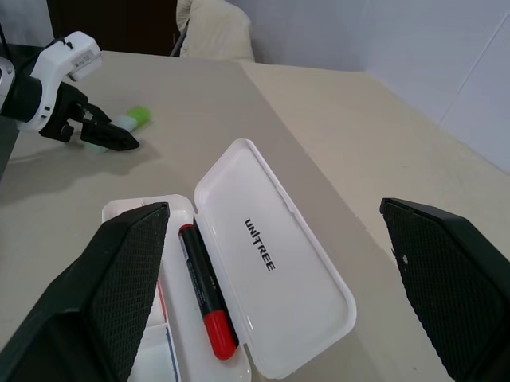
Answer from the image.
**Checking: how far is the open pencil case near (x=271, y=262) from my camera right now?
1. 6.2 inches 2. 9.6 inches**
2

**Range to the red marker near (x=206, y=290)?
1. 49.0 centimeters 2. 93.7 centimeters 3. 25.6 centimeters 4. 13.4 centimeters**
3

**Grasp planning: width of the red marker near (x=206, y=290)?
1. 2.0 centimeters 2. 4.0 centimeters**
1

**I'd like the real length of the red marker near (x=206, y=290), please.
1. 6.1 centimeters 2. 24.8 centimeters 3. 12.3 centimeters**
3

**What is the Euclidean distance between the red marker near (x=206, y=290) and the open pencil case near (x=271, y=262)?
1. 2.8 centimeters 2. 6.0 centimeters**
2

